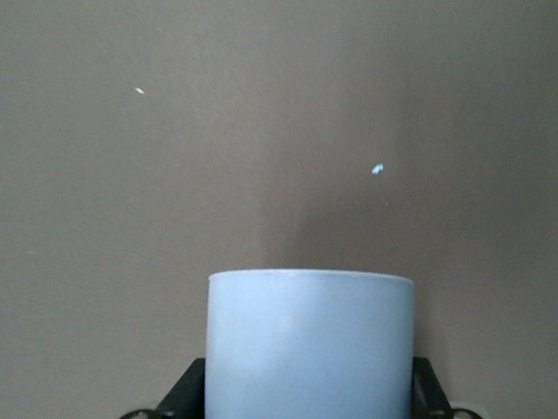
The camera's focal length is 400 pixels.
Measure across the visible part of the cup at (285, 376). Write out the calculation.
Actual size ≈ 6.7 cm
Edges: (205, 376), (410, 376)
Apparent size = 410 - 205 = 205 px
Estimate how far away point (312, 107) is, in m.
0.24
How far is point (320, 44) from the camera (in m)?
0.24
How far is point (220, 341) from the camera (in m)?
0.12
